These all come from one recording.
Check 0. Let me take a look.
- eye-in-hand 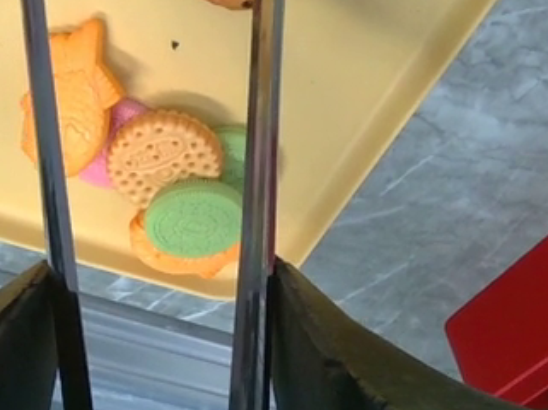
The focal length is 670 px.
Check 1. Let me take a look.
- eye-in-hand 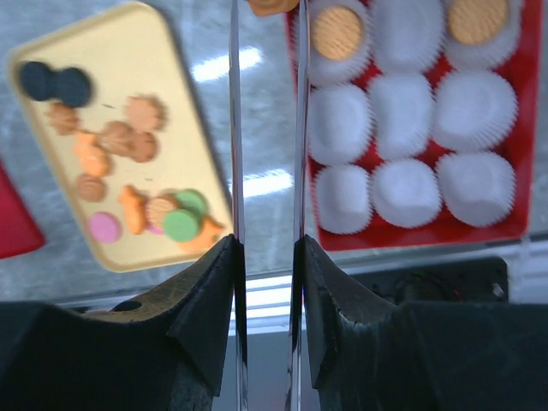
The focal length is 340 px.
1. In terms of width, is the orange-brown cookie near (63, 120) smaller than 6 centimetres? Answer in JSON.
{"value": true}
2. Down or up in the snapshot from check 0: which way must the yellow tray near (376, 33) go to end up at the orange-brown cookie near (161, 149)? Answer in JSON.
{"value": "down"}
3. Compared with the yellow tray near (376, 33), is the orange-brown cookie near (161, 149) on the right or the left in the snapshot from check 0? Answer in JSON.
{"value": "left"}
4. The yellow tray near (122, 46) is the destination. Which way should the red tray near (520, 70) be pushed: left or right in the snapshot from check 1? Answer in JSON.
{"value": "left"}
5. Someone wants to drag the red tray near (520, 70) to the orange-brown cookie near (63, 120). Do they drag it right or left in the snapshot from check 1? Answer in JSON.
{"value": "left"}
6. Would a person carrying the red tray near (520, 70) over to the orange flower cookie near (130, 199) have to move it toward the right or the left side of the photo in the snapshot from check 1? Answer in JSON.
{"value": "left"}
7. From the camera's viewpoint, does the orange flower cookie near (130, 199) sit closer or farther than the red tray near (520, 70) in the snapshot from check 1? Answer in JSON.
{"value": "farther"}
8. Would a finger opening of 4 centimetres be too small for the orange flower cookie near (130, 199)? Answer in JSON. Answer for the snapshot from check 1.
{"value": false}
